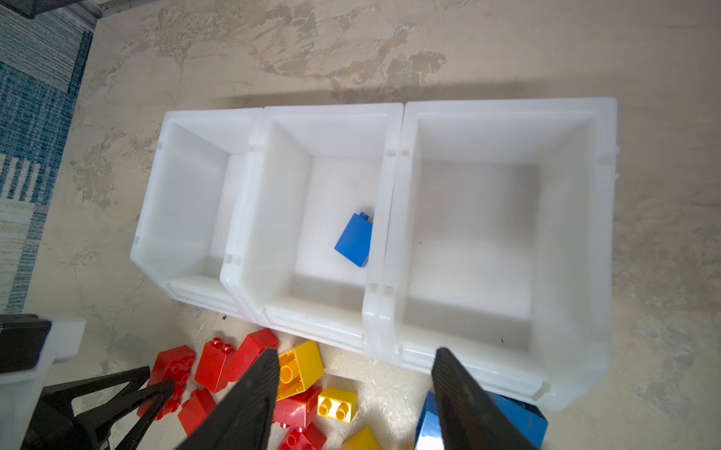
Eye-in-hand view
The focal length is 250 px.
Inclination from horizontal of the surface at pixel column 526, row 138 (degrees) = 89
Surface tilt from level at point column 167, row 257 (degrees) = 88
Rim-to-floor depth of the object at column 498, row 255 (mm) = 76
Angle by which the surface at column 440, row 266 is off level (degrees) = 1
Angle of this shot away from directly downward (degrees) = 19
